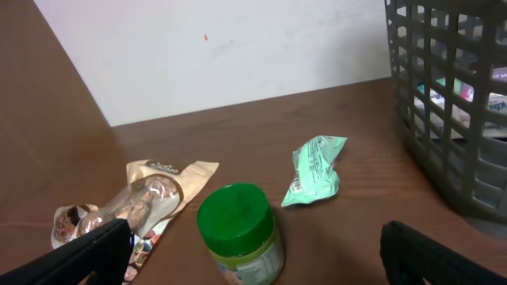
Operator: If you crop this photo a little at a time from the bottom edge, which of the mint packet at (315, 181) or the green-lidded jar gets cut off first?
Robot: the green-lidded jar
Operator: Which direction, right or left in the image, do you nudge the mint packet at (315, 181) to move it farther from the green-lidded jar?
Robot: right
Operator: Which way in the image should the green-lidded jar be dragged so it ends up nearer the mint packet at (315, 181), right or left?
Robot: right
